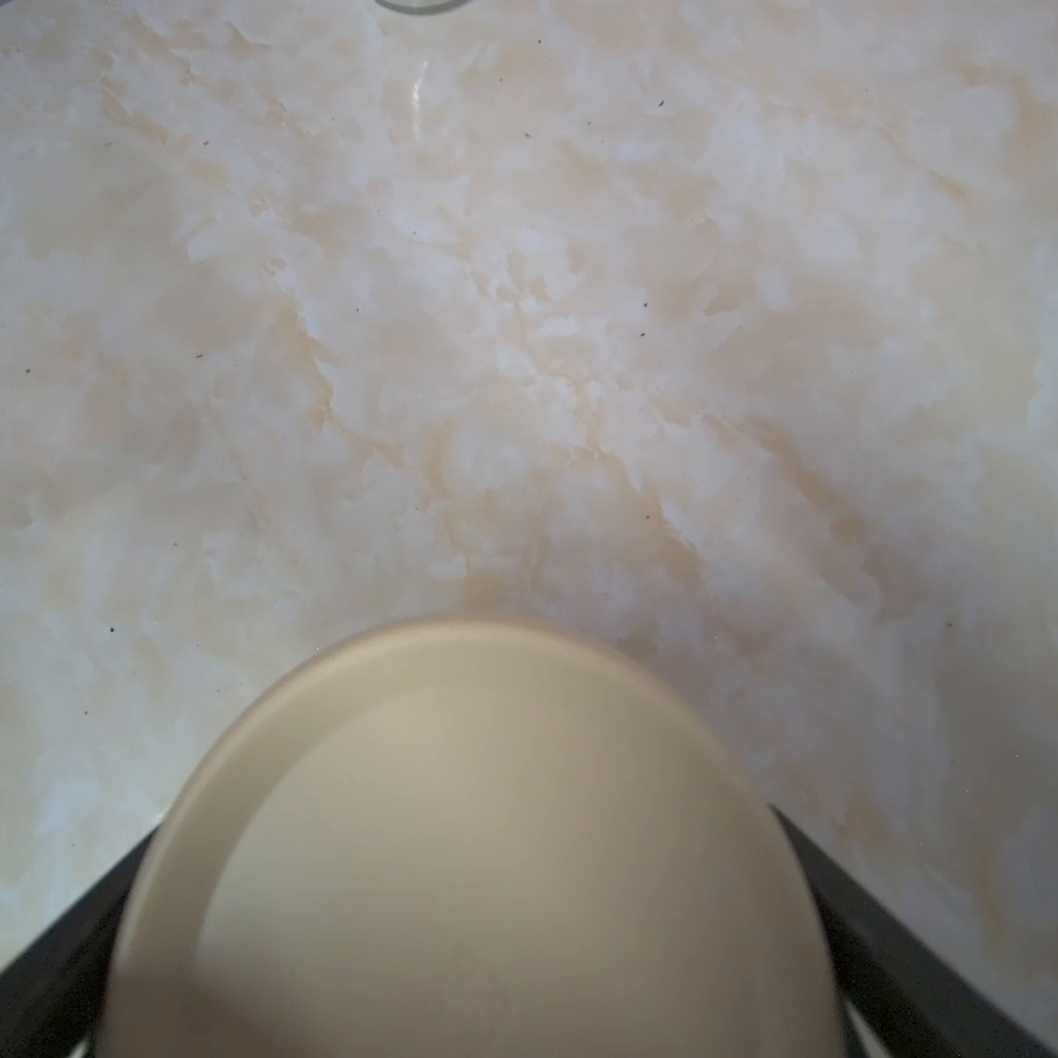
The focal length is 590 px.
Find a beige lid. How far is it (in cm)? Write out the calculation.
Location: (466, 853)
Endpoints: (155, 838), (785, 838)
Apparent span = 785 - 155 = 630 px
Real span ~ 7.0 cm
Depth = focal length * real span / apparent span = 590 * 7.0 / 630 = 6.6 cm
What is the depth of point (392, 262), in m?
0.22
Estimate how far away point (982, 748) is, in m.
0.17
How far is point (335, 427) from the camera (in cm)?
20.5
